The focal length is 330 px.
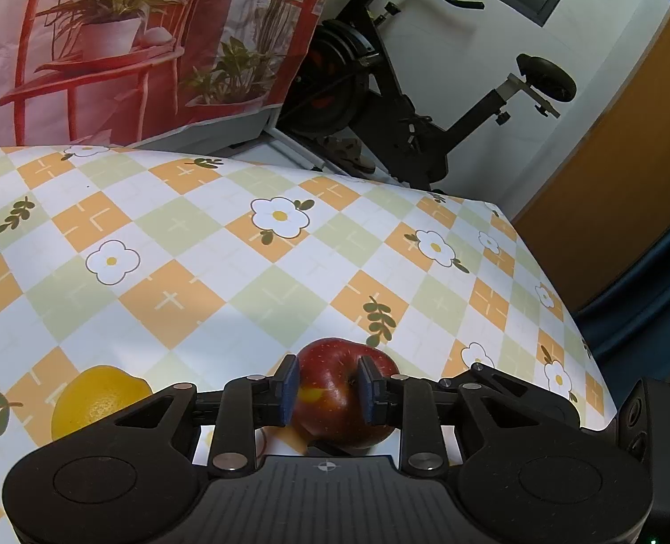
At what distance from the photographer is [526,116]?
1.03 m

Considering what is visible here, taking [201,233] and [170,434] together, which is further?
[201,233]

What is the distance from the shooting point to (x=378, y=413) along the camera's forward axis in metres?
0.11

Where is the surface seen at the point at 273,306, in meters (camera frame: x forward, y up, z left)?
(0.239, -0.025, 0.045)

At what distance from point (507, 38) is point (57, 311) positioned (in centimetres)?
144.3

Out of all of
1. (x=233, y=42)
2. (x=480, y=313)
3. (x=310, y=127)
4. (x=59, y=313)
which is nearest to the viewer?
(x=59, y=313)

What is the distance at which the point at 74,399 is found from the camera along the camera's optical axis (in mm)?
105

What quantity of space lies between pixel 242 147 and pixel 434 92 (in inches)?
31.01

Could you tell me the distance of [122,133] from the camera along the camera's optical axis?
633 millimetres

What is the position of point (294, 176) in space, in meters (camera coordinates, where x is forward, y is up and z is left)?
(0.357, 0.106, 0.045)

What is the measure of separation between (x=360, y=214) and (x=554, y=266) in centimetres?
66.5

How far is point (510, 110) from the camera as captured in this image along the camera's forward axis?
41.43 inches

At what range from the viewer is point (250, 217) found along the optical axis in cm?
28.7

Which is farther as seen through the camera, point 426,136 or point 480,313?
point 426,136

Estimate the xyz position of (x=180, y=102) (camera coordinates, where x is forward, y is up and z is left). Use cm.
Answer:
(73.2, 45.7, 40.6)

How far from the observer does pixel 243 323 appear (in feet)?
0.72

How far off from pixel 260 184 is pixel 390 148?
3.062ft

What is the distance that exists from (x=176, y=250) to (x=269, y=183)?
132mm

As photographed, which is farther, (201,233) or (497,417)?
(201,233)

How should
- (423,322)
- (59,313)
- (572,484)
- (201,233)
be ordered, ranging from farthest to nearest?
1. (423,322)
2. (201,233)
3. (59,313)
4. (572,484)

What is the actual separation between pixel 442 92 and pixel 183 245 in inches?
49.94

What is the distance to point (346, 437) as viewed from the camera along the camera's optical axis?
0.484 feet

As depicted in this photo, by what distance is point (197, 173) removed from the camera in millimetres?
300
